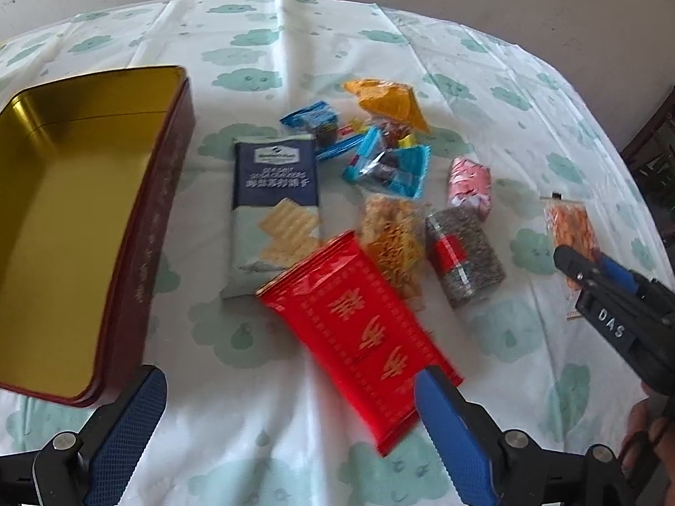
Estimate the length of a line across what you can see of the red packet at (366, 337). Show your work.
Physical span ≈ 5.4 cm
Endpoints: (325, 370), (407, 305)
Span in the image = √((407 - 325)² + (370 - 305)²) = 105 px
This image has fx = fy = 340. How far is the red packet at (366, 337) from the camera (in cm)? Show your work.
Depth = focal length · physical span / span in the image = 340 · 5.4 / 105 = 17.5 cm
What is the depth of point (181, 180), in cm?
22.7
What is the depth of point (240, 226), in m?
0.196
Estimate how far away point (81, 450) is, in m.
0.065
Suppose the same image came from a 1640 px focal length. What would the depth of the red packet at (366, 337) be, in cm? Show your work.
Depth = focal length · physical span / span in the image = 1640 · 5.4 / 105 = 84.3 cm
